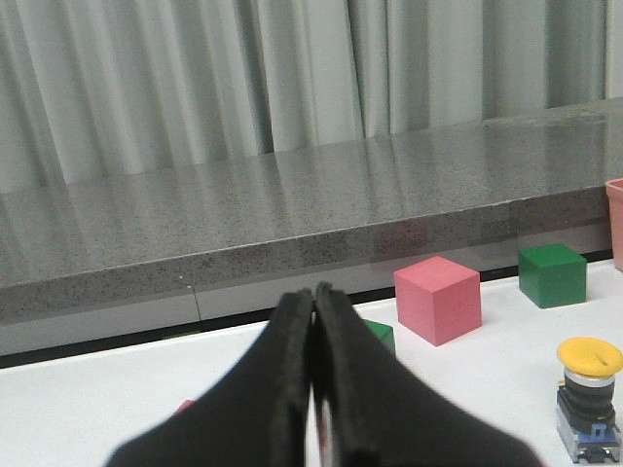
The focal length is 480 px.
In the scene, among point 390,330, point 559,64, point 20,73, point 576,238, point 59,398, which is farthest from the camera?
point 559,64

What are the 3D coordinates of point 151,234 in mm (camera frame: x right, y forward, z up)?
(-213, 634, -31)

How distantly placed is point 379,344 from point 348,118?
1.07 metres

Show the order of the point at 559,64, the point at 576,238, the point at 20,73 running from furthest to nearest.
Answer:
the point at 559,64 → the point at 20,73 → the point at 576,238

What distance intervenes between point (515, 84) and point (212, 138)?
755 millimetres

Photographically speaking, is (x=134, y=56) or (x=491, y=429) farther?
(x=134, y=56)

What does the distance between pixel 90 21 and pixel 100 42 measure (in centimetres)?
4.9

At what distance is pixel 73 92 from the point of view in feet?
3.52

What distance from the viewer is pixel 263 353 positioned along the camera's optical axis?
86 mm

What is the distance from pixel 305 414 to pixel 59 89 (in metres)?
1.15

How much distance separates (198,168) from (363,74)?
0.44 metres

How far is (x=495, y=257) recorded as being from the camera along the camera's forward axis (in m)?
0.57

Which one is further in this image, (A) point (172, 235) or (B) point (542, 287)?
(A) point (172, 235)

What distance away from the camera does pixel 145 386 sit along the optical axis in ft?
1.57

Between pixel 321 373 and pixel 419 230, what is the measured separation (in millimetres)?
467

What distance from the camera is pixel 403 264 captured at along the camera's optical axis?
1.854ft

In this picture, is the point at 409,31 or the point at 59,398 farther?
the point at 409,31

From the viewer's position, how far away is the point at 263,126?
3.734 ft

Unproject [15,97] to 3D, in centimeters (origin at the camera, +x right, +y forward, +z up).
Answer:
(-66.3, 107.3, 25.5)

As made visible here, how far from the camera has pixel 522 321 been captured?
491 mm

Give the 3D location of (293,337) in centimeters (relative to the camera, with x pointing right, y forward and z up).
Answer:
(-0.4, 9.4, -2.5)

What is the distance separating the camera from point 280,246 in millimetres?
543

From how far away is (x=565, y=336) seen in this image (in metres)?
0.46
